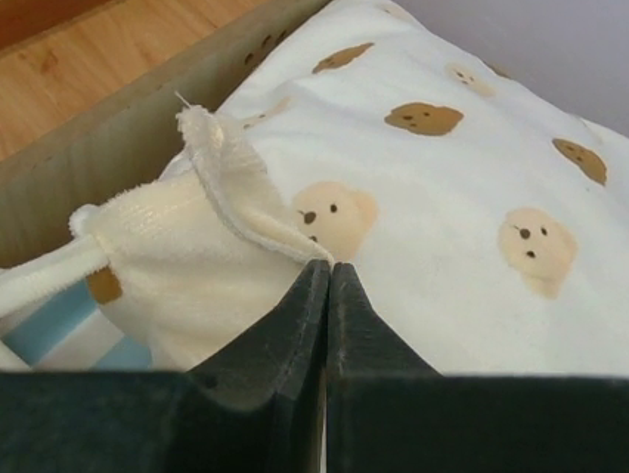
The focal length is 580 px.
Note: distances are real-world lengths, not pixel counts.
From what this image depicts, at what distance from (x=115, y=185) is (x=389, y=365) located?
27.8 cm

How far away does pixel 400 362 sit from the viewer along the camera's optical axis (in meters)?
0.084

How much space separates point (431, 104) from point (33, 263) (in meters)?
0.188

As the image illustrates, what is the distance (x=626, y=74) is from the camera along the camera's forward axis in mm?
424

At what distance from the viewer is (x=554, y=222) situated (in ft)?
0.761

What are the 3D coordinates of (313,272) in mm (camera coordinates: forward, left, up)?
(135, 0, -8)

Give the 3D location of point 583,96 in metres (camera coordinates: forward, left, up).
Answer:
(0.461, -0.227, 0.117)

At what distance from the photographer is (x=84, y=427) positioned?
1.30 inches

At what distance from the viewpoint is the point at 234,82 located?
36.6 centimetres

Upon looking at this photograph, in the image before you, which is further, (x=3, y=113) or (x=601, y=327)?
(x=3, y=113)

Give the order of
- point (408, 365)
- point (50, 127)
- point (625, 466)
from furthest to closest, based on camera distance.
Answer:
point (50, 127) → point (408, 365) → point (625, 466)

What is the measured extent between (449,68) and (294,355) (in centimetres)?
27.1

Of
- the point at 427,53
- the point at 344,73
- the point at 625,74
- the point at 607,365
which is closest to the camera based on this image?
the point at 607,365

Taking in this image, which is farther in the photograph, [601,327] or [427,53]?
[427,53]

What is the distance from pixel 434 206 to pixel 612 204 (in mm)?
97

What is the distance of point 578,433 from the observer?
0.031 metres

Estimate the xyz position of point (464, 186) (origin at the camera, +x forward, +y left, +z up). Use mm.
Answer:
(228, -61, 20)

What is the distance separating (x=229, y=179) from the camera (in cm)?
17.5

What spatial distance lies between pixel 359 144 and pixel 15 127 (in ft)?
1.085

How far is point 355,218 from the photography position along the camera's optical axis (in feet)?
0.705

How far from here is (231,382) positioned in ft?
0.251

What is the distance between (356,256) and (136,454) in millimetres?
187

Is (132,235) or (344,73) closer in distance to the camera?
(132,235)
